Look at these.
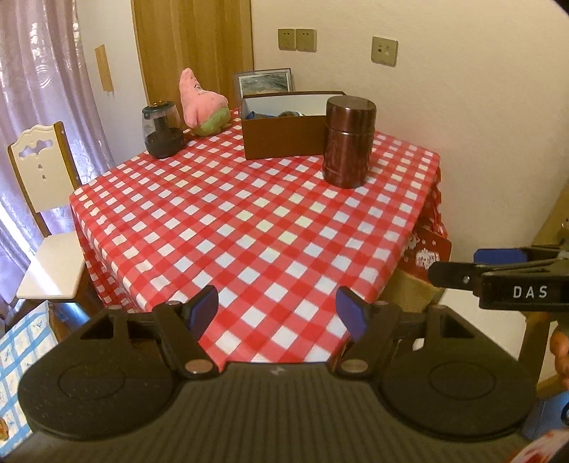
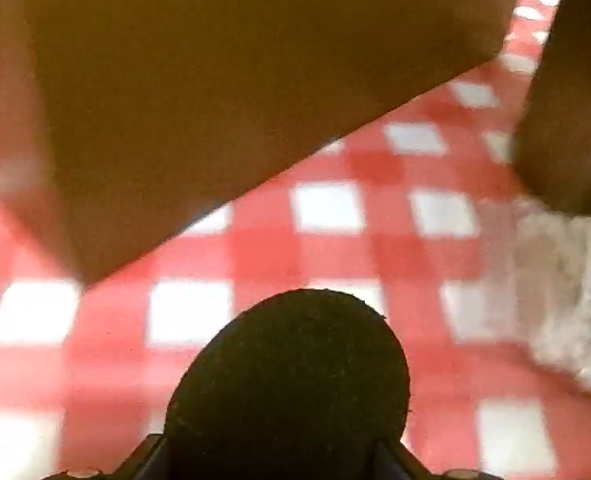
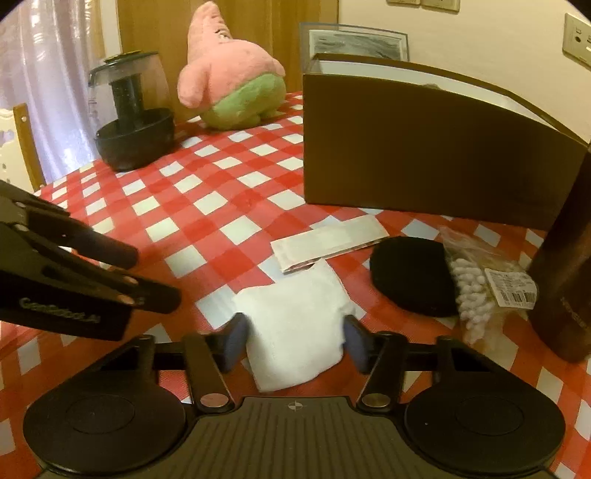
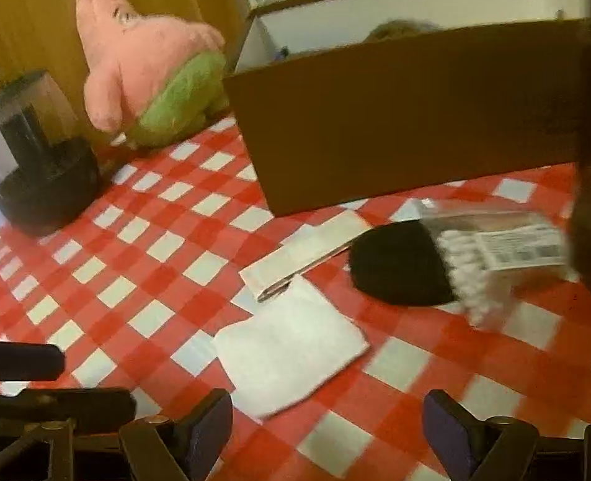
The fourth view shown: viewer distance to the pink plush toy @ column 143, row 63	44.6 cm
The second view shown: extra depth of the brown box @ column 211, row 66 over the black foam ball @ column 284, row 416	5.5 cm
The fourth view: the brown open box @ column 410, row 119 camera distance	29.6 cm
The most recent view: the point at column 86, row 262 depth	38.1 cm
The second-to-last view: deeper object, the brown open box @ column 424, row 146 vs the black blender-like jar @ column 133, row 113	the black blender-like jar
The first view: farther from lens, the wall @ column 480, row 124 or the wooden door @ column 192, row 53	the wooden door
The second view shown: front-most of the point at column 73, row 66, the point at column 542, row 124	the point at column 73, row 66
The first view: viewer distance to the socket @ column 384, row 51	64.7 cm
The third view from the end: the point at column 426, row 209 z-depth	25.3 cm
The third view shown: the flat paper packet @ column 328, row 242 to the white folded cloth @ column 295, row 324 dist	7.5 cm
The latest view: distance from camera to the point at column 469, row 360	21.7 cm
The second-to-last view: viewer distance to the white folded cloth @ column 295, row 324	15.4 cm
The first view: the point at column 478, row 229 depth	75.6 cm
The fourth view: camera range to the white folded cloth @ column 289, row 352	24.9 cm
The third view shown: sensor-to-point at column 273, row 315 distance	15.1 cm
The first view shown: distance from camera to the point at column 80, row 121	112.2 cm
